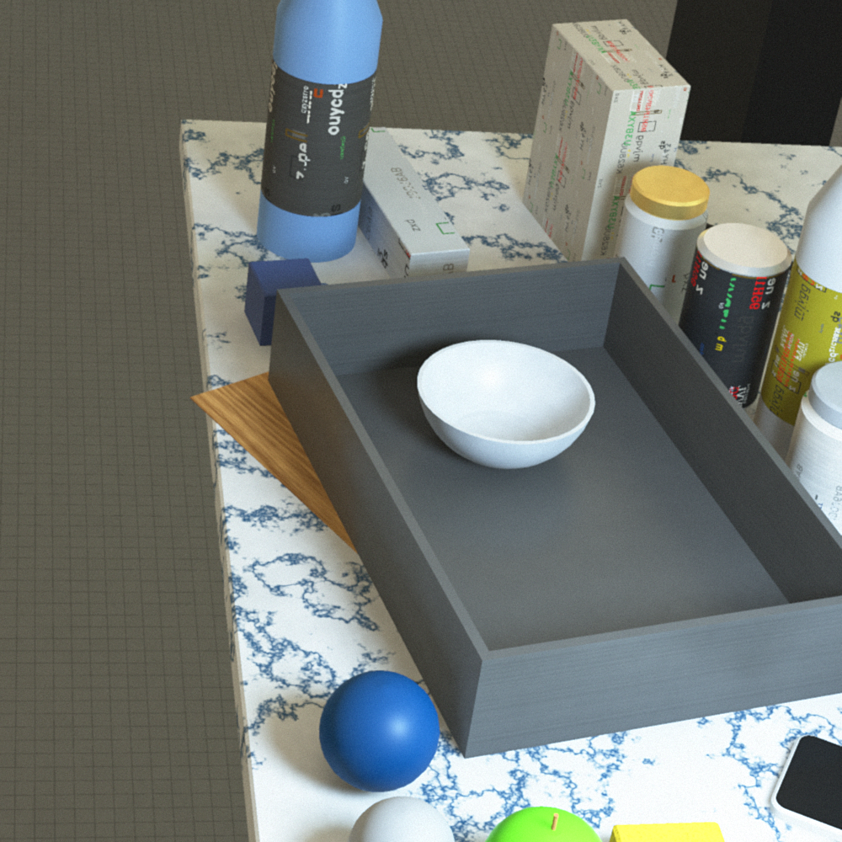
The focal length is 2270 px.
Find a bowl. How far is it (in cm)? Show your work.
Location: (503, 402)
Opposite edges: (421, 404), (594, 404)
Apparent size = 594 − 421 = 173 px
Actual size ≈ 11.8 cm
Depth = focal length × actual size ÷ apparent size = 2270 × 11.8 ÷ 173 = 154.8 cm
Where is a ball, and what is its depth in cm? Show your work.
Location: (379, 731)
Opposite edges: (379, 670), (379, 791)
Apparent size = 791 − 670 = 121 px
Actual size ≈ 6.6 cm
Depth = focal length × actual size ÷ apparent size = 2270 × 6.6 ÷ 121 = 123.8 cm
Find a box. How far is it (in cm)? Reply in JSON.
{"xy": [599, 131], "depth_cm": 167.3}
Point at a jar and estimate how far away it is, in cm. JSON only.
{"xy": [663, 230], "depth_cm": 162.1}
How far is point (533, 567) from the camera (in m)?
1.434
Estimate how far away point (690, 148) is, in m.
1.926
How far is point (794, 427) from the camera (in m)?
1.533
